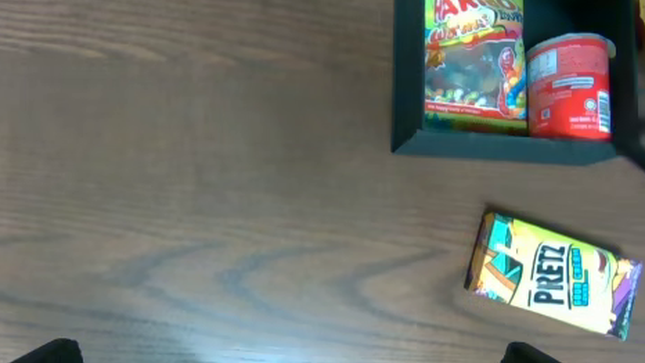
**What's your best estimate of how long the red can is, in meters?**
0.095

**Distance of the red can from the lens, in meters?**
0.401

